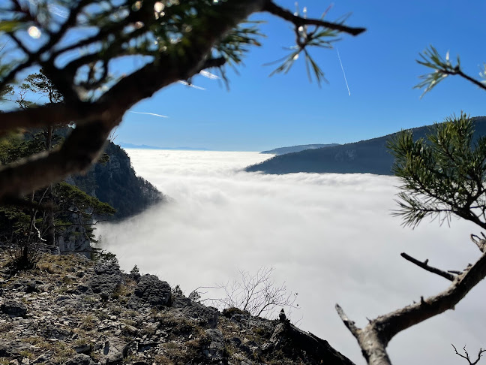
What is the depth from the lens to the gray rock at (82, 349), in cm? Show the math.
Opposite edges: (74, 350), (92, 347)
Real size across the view ≈ 38.2 cm
Size in the image = √((92 − 74)² + (350 − 347)²) = 18 px
Focal length ≈ 260 px
Depth = focal length × real size ÷ size in the image = 260 × 38.2 ÷ 18 = 551.8 cm
